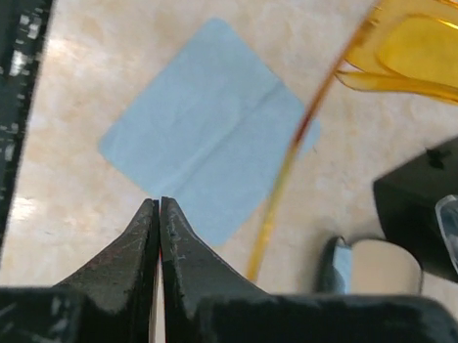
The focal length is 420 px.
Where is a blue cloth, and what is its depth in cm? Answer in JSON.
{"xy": [196, 142], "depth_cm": 33.9}
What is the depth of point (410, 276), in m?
0.336
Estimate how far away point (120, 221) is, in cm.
34.0
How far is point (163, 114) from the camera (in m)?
0.332
